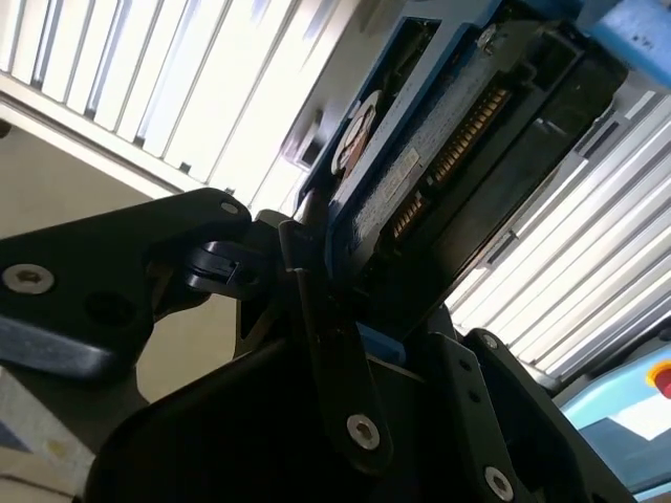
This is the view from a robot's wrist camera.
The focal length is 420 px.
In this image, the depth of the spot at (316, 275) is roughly 0.102 m.
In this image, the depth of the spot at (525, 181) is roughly 0.092 m.
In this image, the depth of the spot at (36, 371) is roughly 0.061 m.
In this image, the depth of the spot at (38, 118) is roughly 0.332 m.
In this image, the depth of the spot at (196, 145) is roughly 0.335 m.
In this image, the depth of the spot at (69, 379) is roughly 0.063 m.
